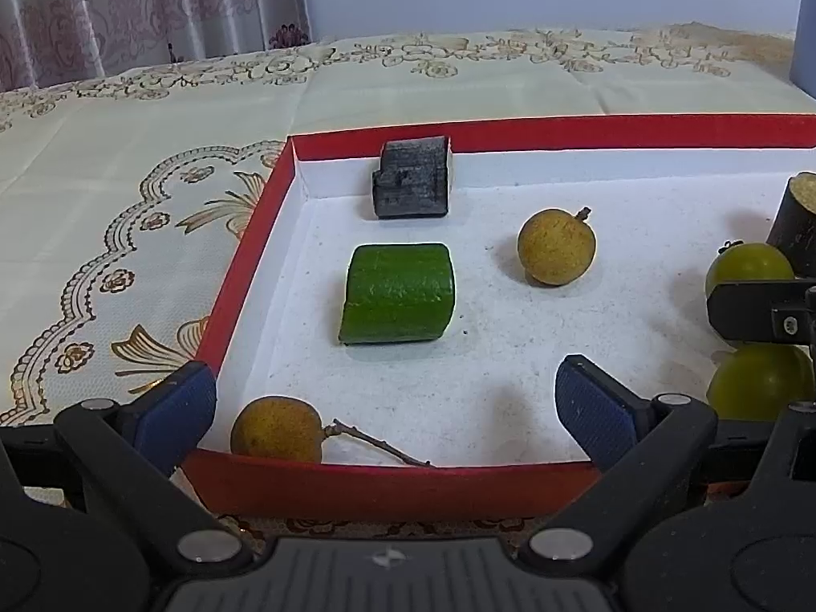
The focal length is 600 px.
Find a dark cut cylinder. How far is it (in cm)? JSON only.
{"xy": [813, 218], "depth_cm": 20.1}
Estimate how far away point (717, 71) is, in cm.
44.8
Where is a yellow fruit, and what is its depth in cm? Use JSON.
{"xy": [554, 243], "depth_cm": 21.6}
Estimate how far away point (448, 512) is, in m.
0.140
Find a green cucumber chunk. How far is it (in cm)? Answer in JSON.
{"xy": [398, 287], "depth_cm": 19.5}
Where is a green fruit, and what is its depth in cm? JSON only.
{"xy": [754, 385], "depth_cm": 14.5}
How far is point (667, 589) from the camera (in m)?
0.049
